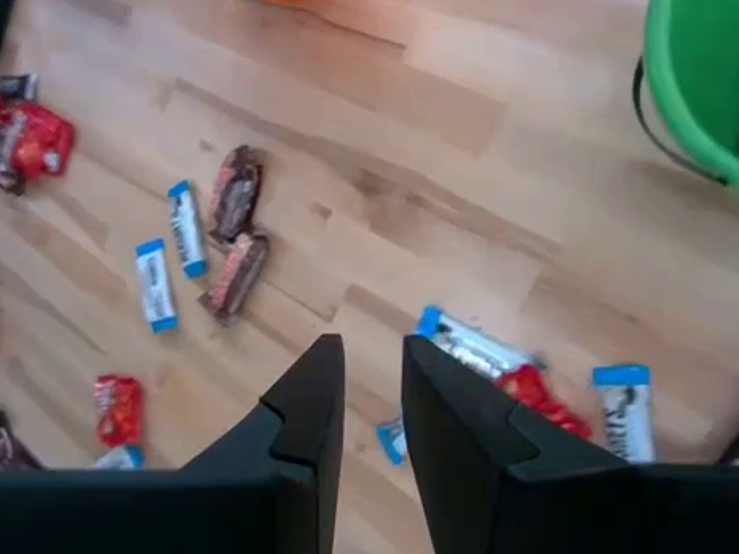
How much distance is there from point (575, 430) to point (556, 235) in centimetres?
13.6

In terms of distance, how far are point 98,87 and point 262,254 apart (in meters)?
0.298

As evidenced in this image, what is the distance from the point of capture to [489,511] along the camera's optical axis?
2.65 inches

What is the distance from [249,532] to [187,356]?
1.696 feet

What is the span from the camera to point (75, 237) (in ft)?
1.894

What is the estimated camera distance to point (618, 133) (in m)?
0.362

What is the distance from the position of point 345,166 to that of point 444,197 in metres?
0.091

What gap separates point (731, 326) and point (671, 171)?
105 mm

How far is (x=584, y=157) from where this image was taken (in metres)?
0.370

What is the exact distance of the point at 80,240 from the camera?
1.882 ft

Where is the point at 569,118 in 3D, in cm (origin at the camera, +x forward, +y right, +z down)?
(37.4, 14.0, -11.1)

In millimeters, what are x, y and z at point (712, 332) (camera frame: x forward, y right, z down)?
(344, 218, 36)

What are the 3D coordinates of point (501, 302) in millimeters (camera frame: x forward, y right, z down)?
(395, 98, 19)

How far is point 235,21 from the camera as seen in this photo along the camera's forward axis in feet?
1.582

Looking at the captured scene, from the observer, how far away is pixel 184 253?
0.501m

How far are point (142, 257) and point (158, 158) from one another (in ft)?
0.341

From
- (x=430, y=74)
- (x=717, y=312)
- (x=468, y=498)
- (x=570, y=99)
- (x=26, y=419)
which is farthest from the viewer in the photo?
(x=26, y=419)

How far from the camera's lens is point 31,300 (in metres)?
0.613

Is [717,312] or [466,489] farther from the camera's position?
[717,312]

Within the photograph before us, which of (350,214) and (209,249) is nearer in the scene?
(350,214)

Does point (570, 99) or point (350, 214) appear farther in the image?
point (350, 214)

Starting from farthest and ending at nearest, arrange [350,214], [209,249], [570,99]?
[209,249] > [350,214] > [570,99]

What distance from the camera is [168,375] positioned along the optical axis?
526 mm
